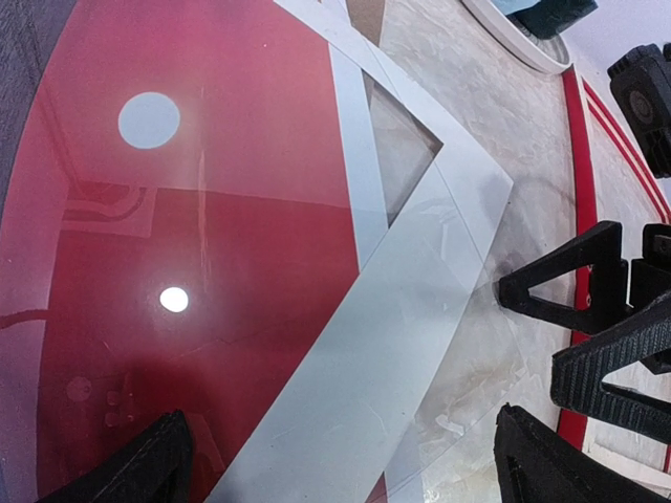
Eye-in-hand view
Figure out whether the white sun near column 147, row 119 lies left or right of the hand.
left
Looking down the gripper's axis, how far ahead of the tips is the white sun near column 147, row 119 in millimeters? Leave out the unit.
67
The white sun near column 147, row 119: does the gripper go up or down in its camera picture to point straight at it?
up
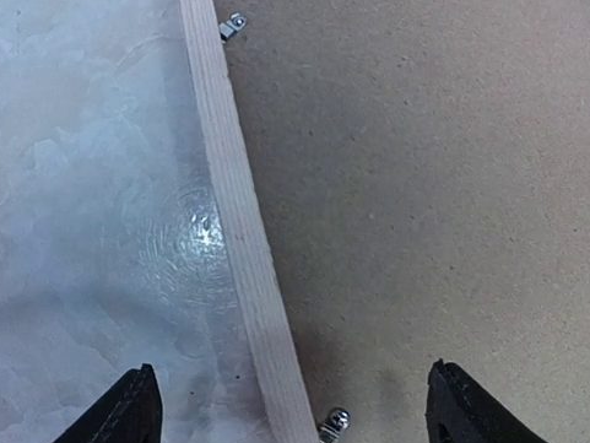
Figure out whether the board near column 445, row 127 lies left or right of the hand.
right
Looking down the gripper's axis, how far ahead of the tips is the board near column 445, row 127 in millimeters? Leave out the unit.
116
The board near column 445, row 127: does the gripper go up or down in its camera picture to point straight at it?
up
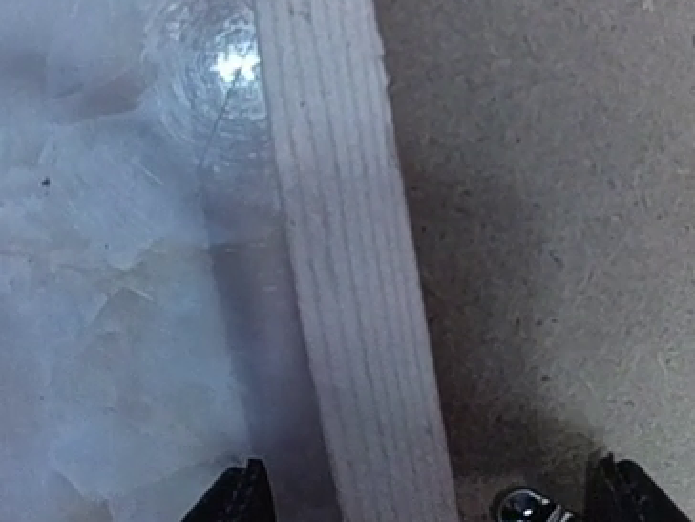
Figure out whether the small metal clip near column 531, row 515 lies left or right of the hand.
right
